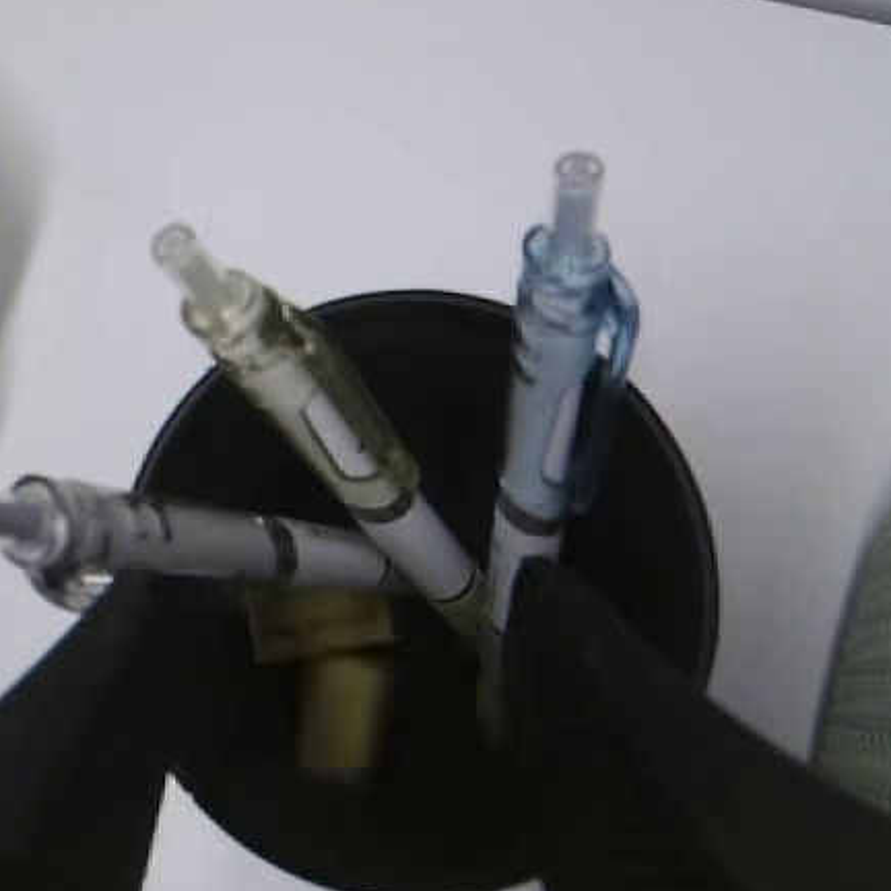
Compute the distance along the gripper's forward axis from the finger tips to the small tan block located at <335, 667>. About 5.2 cm.
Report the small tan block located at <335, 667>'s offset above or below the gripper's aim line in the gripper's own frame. Down: 4.3 cm.
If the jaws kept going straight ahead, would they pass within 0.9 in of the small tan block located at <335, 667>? No.
